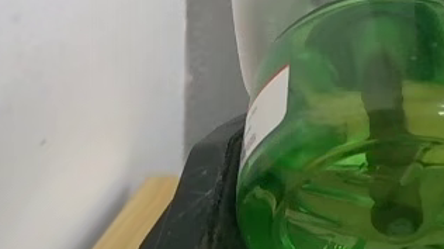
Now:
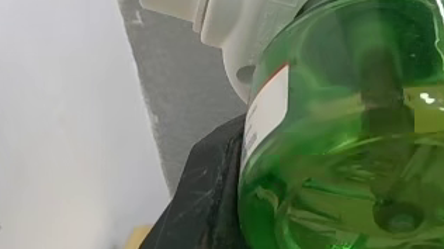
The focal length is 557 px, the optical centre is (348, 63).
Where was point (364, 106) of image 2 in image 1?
moved
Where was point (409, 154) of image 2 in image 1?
on the gripper
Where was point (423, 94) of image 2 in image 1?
moved
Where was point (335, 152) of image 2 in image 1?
moved
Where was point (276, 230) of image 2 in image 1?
on the gripper
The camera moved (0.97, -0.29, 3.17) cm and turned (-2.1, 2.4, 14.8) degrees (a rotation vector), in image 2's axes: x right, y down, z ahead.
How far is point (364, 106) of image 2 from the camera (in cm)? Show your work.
In image 1: it moved, so can't triangulate
Depth: about 6.7 cm
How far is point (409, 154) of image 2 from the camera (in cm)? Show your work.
In image 1: it moves with the camera, so can't triangulate
Depth: about 6.9 cm
